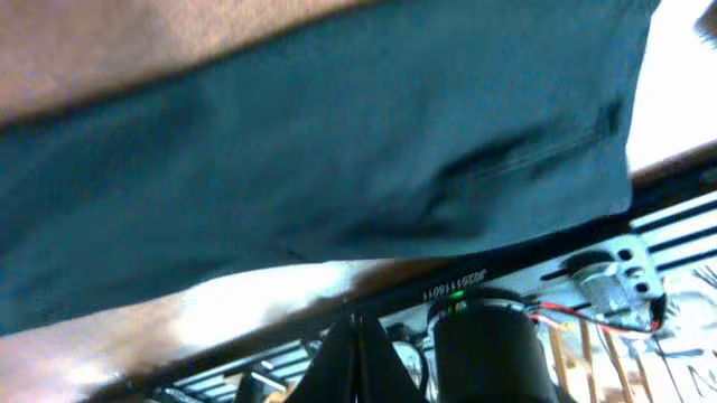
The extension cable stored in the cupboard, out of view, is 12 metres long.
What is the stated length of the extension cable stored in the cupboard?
12 metres

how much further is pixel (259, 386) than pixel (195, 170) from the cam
15.6 cm

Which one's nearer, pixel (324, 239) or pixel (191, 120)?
Pixel (191, 120)

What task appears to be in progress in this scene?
Apparently handling or folding fabric

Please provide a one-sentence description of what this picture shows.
A dark blue-green cloth lies on a shiny brownish surface, with a dark-edged frame, a black cylindrical object and some wiring visible below it.

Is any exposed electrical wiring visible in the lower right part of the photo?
Yes, there is.

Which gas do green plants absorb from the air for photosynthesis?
Carbon dioxide

